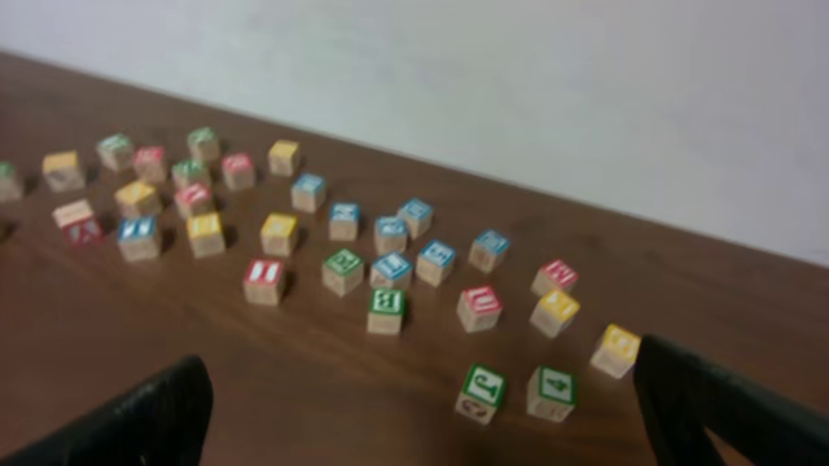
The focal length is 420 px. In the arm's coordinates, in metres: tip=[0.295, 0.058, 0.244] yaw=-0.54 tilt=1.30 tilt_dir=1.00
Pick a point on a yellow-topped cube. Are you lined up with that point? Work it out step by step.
Yellow-topped cube: at (557, 308)
Spot straight below the gripper: below the picture
Offset right in the picture ≈ 0.164 m
Offset up in the picture ≈ 0.210 m
Picture right, in the arm's axes = (cos(yaw), sin(yaw)) = (cos(-0.54), sin(-0.54)) = (0.858, -0.514)
Picture up, in the arm's axes = (-sin(yaw), cos(yaw)) = (0.514, 0.858)
Move = offset right × picture right + offset up × picture up = 0.164 × (0.858, -0.514) + 0.210 × (0.514, 0.858) = (0.249, 0.096) m
Goal = tip + move = (0.295, 0.058) + (0.249, 0.096) = (0.544, 0.154) m
Distance to move = √(0.249² + 0.096²) = 0.267 m
Lined up (within 0.02 m)? 0.267 ≥ 0.02, so no
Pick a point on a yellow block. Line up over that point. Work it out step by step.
Yellow block: at (205, 224)
Spot straight below the gripper: below the picture
Offset right in the picture ≈ -0.194 m
Offset up in the picture ≈ 0.286 m
Picture right, in the arm's axes = (cos(yaw), sin(yaw)) = (cos(-0.54), sin(-0.54)) = (0.858, -0.514)
Picture up, in the arm's axes = (-sin(yaw), cos(yaw)) = (0.514, 0.858)
Move = offset right × picture right + offset up × picture up = -0.194 × (0.858, -0.514) + 0.286 × (0.514, 0.858) = (-0.019, 0.345) m
Goal = tip + move = (0.295, 0.058) + (-0.019, 0.345) = (0.276, 0.403) m
Distance to move = √((-0.019)² + 0.345²) = 0.346 m
Lined up before moving (within 0.02 m)? 0.346 ≥ 0.02, so no
